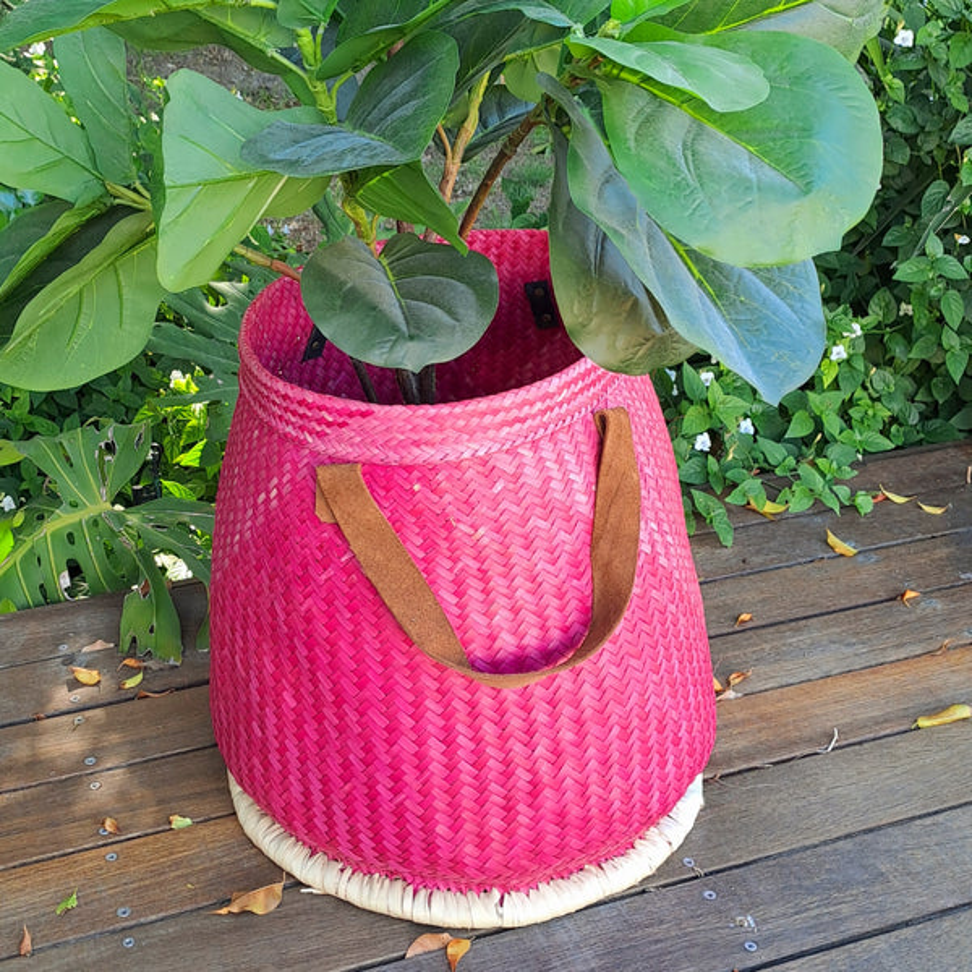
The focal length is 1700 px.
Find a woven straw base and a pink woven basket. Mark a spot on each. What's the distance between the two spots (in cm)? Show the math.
Woven straw base: pixel (470, 903), depth ≈ 133.1 cm
Pink woven basket: pixel (499, 590), depth ≈ 122.1 cm
Offset in the image plane ≈ 25.2 cm
Depth offset = 133.1 - 122.1 = 11.0 cm
Total distance = √(offset in the image plane² + depth offset²) = √(25.2² + 11.0²) = 27.5 cm
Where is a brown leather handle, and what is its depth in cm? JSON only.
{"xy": [420, 596], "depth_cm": 119.8}
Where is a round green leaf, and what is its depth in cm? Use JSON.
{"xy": [754, 154], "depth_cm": 100.2}
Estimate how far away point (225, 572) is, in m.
1.32
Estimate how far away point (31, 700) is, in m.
1.59
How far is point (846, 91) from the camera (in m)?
1.01
